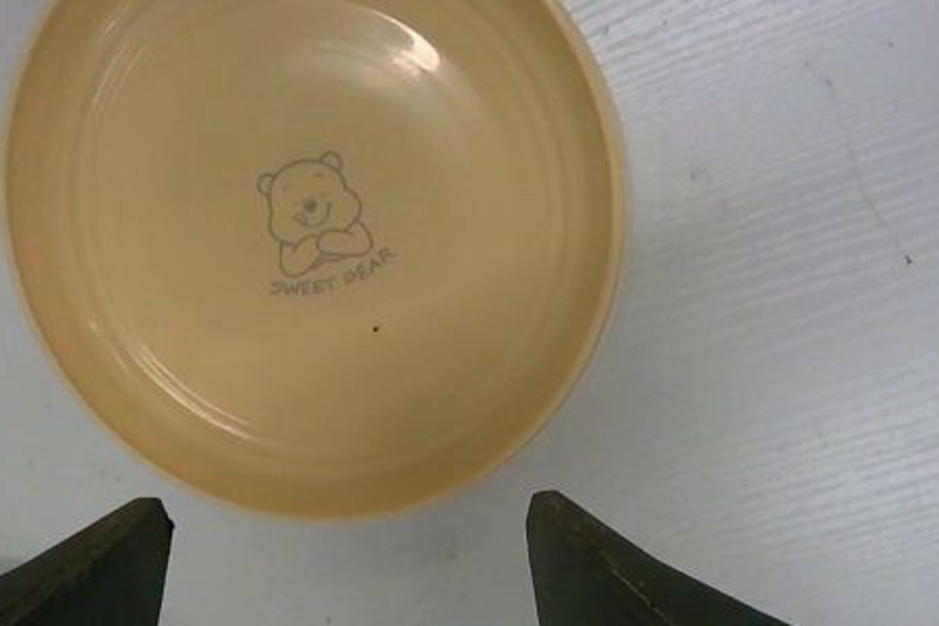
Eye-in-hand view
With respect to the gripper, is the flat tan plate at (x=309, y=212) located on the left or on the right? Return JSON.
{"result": "left"}
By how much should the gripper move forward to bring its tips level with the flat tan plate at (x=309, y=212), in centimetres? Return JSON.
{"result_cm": 14.4}
